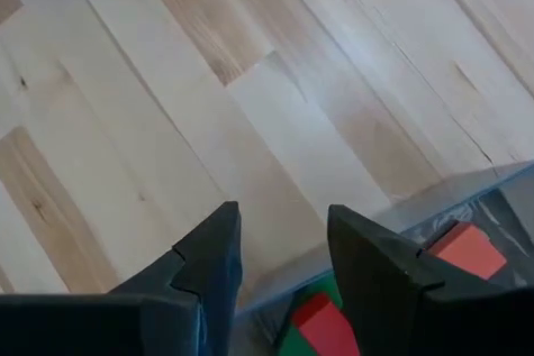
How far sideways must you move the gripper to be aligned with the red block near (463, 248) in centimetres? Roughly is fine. 11 to the right
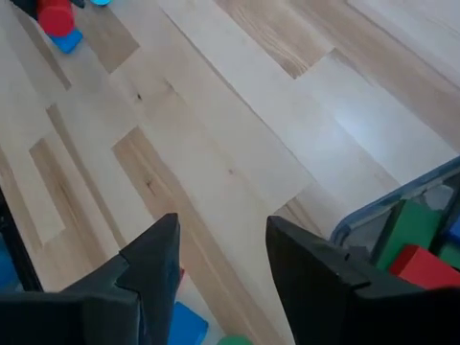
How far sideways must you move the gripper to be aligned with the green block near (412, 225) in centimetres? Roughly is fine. 13 to the right
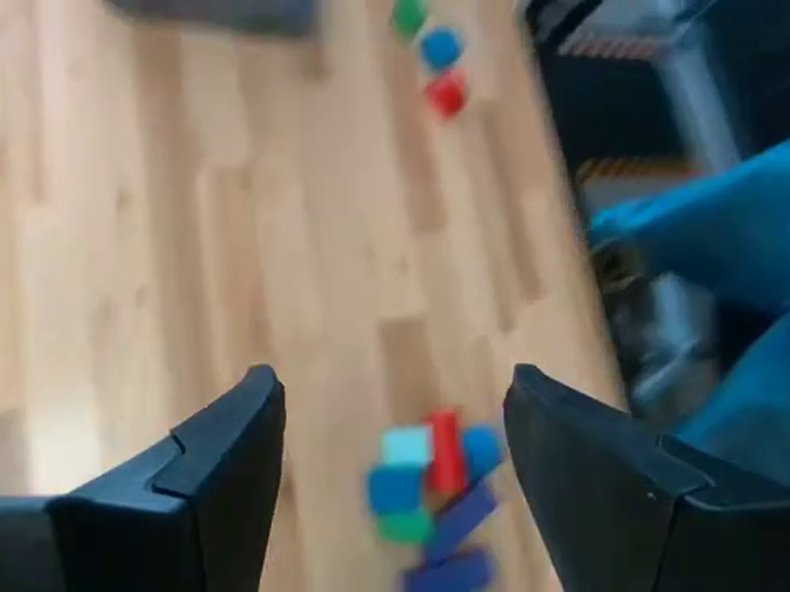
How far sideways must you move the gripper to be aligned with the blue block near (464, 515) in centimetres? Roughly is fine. 8 to the right
